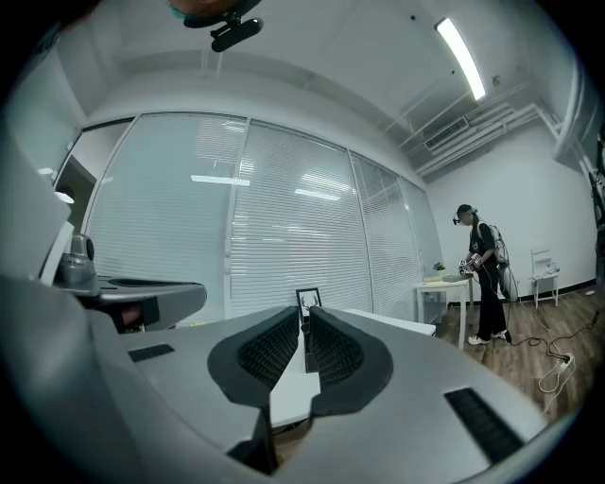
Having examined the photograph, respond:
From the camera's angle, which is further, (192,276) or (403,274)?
(403,274)

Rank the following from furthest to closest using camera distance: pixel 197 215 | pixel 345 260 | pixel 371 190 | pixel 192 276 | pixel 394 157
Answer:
pixel 394 157 → pixel 371 190 → pixel 345 260 → pixel 197 215 → pixel 192 276

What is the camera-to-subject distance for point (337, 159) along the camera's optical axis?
139.3 centimetres

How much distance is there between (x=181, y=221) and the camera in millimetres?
710

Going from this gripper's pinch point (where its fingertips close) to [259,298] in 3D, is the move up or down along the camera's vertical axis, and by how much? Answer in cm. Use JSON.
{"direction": "down", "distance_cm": 31.0}

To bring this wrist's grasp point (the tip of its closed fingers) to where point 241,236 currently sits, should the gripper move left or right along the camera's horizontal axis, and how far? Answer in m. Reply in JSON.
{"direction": "left", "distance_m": 0.379}

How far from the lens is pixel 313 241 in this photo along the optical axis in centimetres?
102.7

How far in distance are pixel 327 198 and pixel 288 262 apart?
0.634 meters

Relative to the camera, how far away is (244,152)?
987 millimetres

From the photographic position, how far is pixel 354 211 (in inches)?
50.47

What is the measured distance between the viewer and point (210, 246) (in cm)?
75.0

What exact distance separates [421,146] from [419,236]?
2078 mm

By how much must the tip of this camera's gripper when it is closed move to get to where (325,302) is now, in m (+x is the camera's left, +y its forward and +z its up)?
(-0.157, 0.833, -0.408)

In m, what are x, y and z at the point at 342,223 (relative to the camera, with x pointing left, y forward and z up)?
(-0.325, 1.179, 0.114)

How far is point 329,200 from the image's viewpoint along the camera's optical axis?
1188 millimetres

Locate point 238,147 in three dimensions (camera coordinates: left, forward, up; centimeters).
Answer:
(52.2, 97.3, 71.2)

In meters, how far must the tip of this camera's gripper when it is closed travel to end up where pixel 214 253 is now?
0.826

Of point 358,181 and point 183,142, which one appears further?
point 358,181

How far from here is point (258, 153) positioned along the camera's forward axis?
1036 millimetres

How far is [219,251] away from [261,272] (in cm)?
27.7

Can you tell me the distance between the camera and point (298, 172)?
114.0 cm

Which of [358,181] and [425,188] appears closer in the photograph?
[358,181]

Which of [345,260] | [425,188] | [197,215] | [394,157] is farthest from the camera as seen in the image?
[425,188]

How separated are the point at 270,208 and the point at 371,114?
2.665 meters

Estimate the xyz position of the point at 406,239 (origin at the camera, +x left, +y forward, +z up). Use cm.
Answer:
(-125.9, 154.8, -3.2)

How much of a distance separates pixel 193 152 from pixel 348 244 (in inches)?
56.08

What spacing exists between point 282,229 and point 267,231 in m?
0.105
